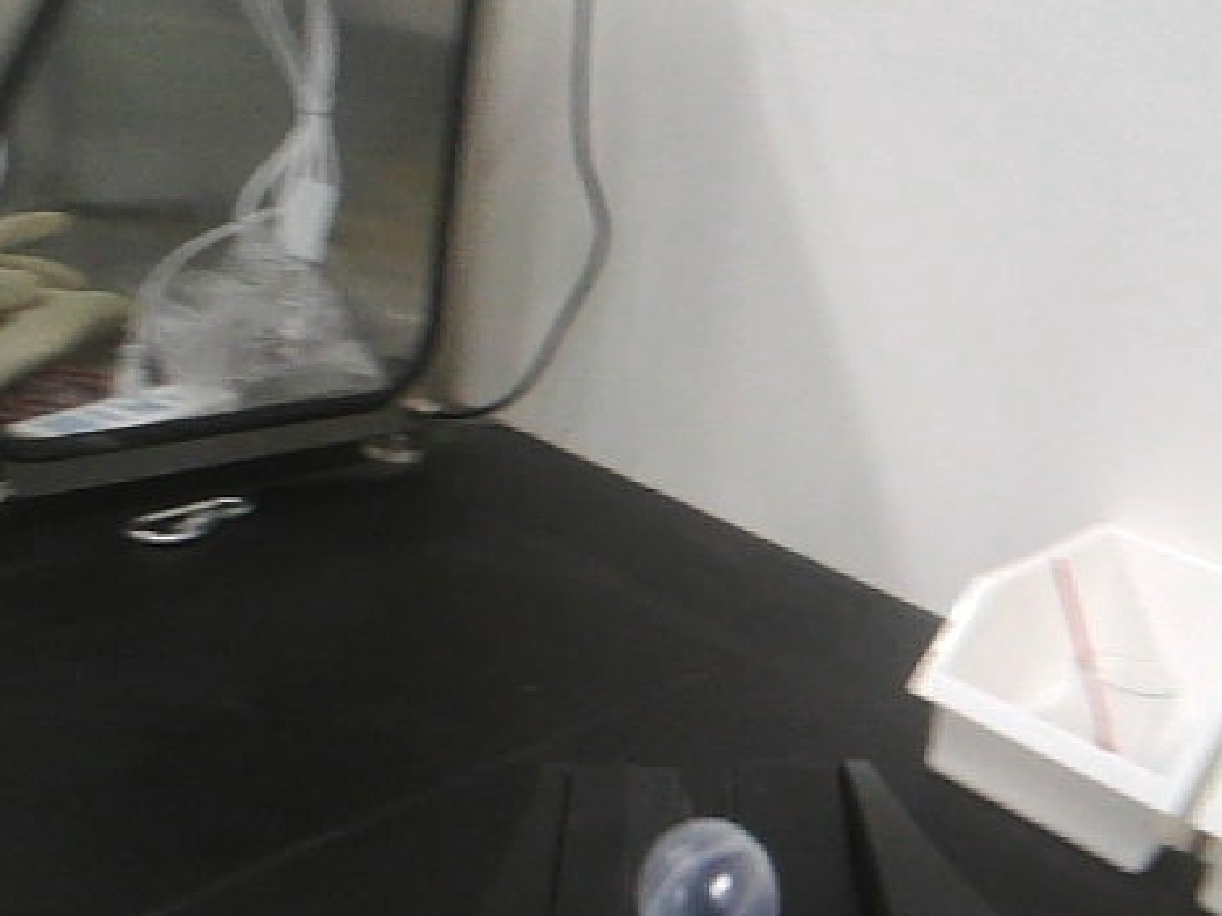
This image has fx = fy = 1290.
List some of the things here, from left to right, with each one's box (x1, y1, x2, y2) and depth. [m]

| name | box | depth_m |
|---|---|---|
| small silver metal object | [123, 497, 254, 547] | 0.896 |
| small silver metal object | [361, 432, 424, 466] | 1.074 |
| red stick | [1052, 557, 1117, 754] | 0.801 |

